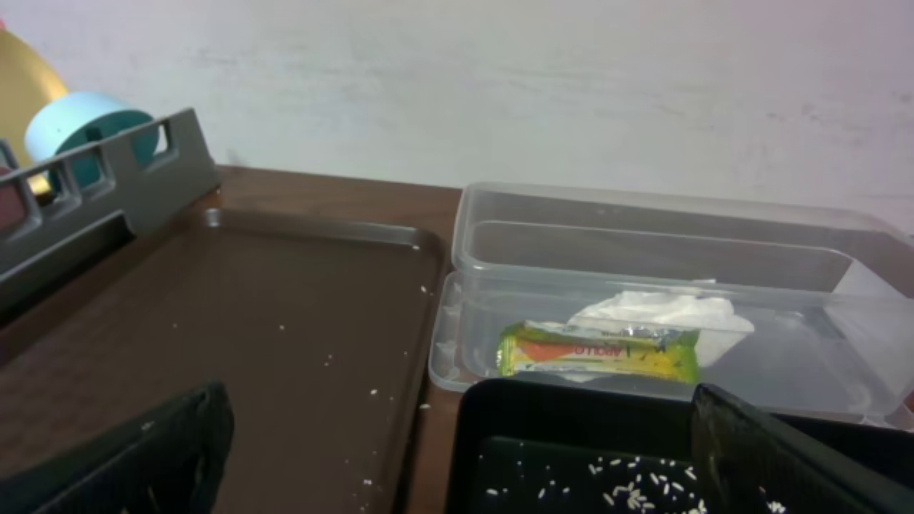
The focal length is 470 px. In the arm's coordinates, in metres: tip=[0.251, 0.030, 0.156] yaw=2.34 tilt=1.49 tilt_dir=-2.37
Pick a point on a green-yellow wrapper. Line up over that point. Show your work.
Green-yellow wrapper: at (540, 347)
Where the gripper would land: below the image
Error right in the image ≈ 0.059 m
Error up in the image ≈ 0.174 m
Image right, in the arm's axes = (cos(yaw), sin(yaw)) = (cos(2.34), sin(2.34)) = (-0.696, 0.718)
Image up, in the arm's axes = (-sin(yaw), cos(yaw)) = (-0.718, -0.696)
Move = error right × image right + error up × image up = 0.059 × (-0.696, 0.718) + 0.174 × (-0.718, -0.696) = (-0.166, -0.079) m
Goal = tip + move = (0.251, 0.030) + (-0.166, -0.079) = (0.085, -0.049) m
Distance to move = √((-0.166)² + (-0.079)²) = 0.184 m
Already lined up (within 0.02 m)? 0.184 ≥ 0.02, so no
